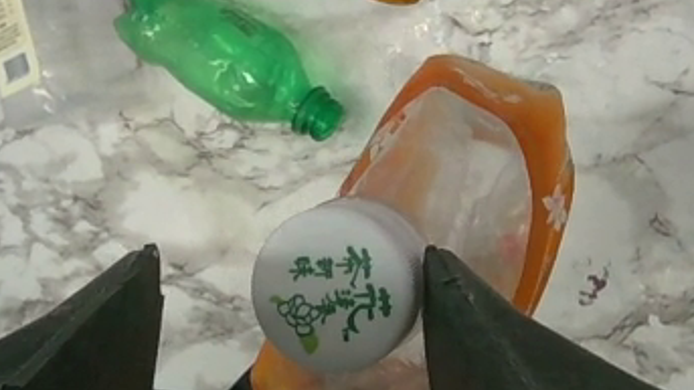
Query: Looking across the image horizontally, which side of the wide orange bottle at pixel (464,168) are the gripper fingers on?
Result: left
Query: Would a person carrying the wide orange bottle at pixel (464,168) over to the slim green bottle at pixel (235,61) have to move it toward the right or the left side of the photo?
Result: left
Query: The slim green bottle at pixel (235,61) is staying where it is; to get the white cap at pixel (338,273) there, must it go farther from the camera or closer to it?
Result: farther
Query: In the wrist camera image, does the wide orange bottle at pixel (464,168) need to be moved right or left to be at the white cap at pixel (338,273)?
Result: left
Query: Hey, in this wrist-cam shot, is the wide orange bottle at pixel (464,168) down or up from the white cap at pixel (338,273)?
Result: up
Query: Camera-relative depth: does the slim green bottle at pixel (235,61) move closer or farther to get to the wide orange bottle at pixel (464,168)?
Result: closer
